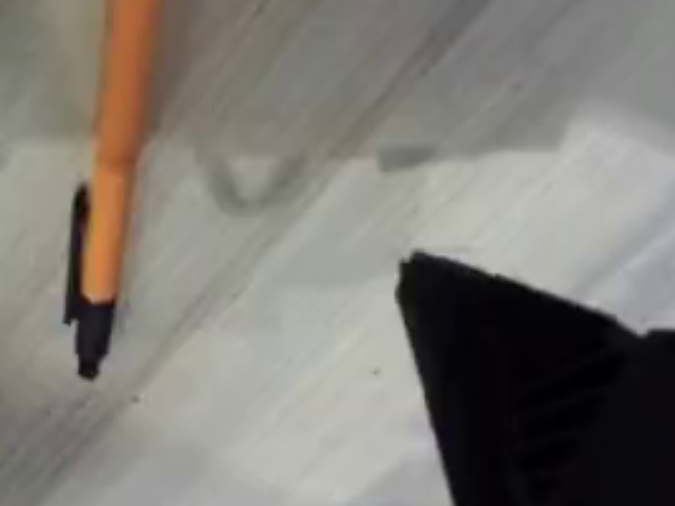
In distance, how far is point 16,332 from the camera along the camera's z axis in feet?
0.85

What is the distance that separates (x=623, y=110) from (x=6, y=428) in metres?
0.20

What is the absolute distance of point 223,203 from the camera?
24.0cm

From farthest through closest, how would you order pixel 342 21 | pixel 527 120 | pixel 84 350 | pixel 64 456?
pixel 64 456 > pixel 84 350 > pixel 527 120 > pixel 342 21

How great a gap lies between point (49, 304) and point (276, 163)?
0.257ft

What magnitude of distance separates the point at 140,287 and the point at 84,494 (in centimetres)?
10.1

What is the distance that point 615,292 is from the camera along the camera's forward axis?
283 millimetres

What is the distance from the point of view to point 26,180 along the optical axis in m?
0.23

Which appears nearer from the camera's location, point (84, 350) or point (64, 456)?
point (84, 350)

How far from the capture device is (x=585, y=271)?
27.6 centimetres

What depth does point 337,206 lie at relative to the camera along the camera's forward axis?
0.25m

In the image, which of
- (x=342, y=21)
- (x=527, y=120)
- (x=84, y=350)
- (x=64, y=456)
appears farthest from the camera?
(x=64, y=456)

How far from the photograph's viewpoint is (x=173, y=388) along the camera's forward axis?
285 mm

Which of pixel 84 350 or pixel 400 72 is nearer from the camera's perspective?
pixel 400 72

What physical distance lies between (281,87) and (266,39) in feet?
0.04

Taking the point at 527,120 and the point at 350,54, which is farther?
the point at 527,120

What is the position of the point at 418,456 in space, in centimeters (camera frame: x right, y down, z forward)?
(2.6, 6.8, 32.4)

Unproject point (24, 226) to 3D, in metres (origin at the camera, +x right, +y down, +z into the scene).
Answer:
(-0.082, -0.007, 0.235)

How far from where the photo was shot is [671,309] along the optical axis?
292 mm

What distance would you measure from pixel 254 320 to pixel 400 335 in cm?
4.4

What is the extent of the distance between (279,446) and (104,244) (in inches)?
4.36

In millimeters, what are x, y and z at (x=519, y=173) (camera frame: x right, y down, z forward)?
(46, -21, 248)

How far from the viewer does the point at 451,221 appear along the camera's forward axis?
10.07 inches
